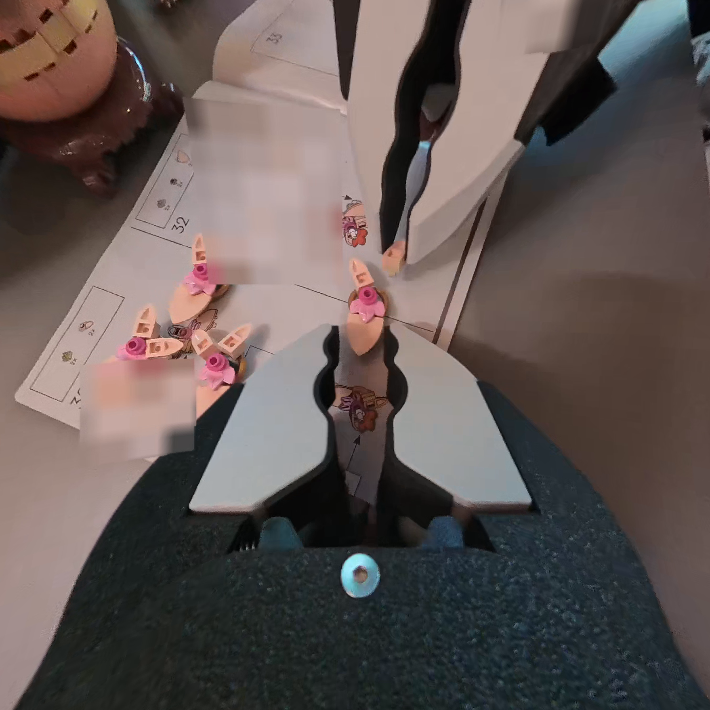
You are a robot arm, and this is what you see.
Depth reading at the spot at pixel x=70, y=509? Measure in mm.
Answer:
142
What's the z-distance of the spot at pixel x=606, y=137 from the camera? Measure in mm.
Answer:
169
Find the distance between the spot at pixel x=323, y=393 and the camera. Measure in mm.
Answer:
100
